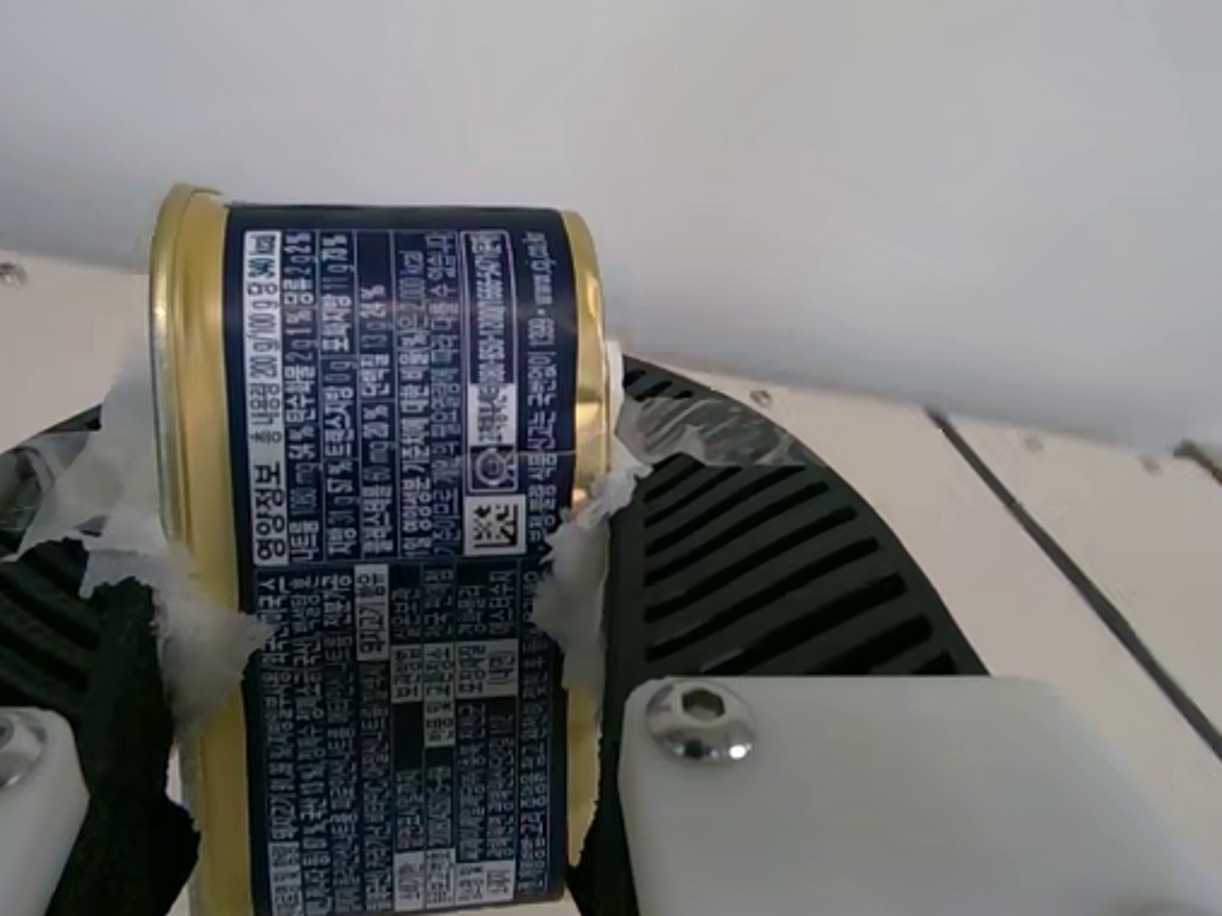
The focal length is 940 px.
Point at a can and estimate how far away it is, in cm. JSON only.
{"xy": [379, 379], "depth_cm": 9.9}
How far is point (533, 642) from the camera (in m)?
0.11
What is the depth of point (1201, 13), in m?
0.52
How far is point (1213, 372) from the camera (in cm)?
72.8
